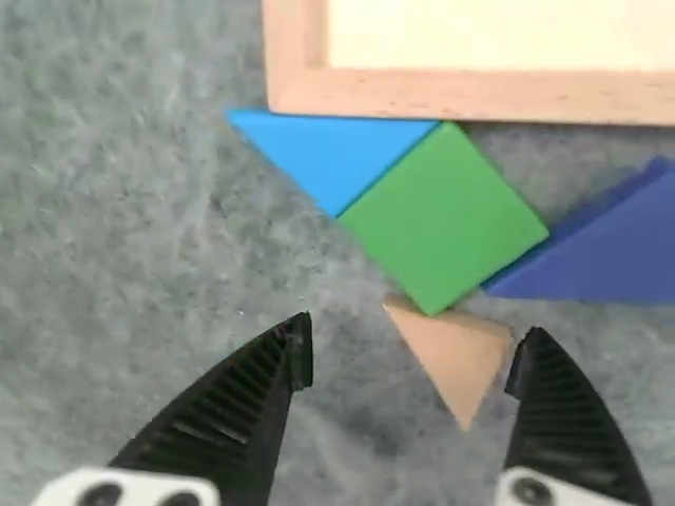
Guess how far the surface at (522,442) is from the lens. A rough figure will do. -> 9 cm
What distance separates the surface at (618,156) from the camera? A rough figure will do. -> 11 cm
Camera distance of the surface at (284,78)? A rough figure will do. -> 10 cm
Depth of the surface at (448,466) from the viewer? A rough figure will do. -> 16 cm
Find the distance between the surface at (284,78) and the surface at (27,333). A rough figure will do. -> 12 cm
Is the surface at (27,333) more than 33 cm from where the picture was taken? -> no
